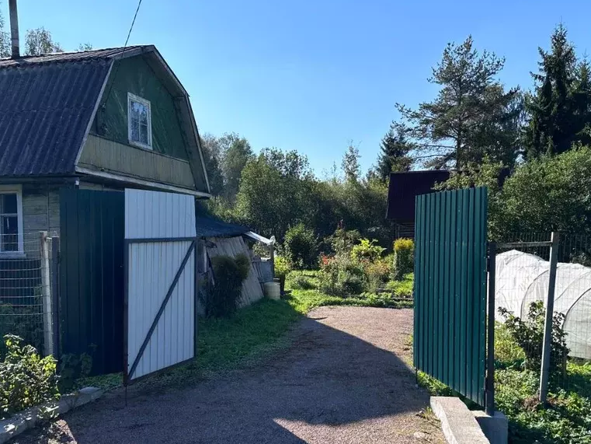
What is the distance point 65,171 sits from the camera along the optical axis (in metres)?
8.97

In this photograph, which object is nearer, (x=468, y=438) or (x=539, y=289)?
(x=468, y=438)

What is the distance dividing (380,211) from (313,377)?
999 inches

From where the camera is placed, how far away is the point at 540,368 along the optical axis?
18.1 ft

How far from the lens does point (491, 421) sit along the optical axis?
4.34m

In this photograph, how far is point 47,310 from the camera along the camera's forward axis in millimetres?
5628

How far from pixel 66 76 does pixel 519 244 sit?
955 cm

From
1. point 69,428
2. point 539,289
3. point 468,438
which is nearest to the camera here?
point 468,438

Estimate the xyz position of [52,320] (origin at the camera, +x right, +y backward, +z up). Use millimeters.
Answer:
(-2790, -5605, -1148)

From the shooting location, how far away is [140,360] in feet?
18.3

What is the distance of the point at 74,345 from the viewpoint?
225 inches

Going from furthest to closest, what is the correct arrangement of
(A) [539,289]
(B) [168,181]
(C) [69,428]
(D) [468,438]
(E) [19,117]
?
(B) [168,181]
(E) [19,117]
(A) [539,289]
(C) [69,428]
(D) [468,438]

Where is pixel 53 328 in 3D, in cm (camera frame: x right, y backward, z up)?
(-279, -561, -124)

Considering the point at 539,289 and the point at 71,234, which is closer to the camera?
the point at 71,234

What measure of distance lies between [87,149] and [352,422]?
24.8 feet

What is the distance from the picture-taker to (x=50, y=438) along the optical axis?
171 inches

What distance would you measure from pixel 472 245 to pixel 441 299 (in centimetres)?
89

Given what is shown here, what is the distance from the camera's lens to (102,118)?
10229 mm

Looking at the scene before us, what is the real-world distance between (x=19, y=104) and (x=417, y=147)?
2358cm

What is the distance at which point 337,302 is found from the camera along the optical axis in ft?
45.1

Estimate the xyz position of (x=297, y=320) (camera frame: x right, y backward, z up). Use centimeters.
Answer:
(7, -1110, -235)

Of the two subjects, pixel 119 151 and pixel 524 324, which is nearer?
pixel 524 324

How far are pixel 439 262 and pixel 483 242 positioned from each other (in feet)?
2.99
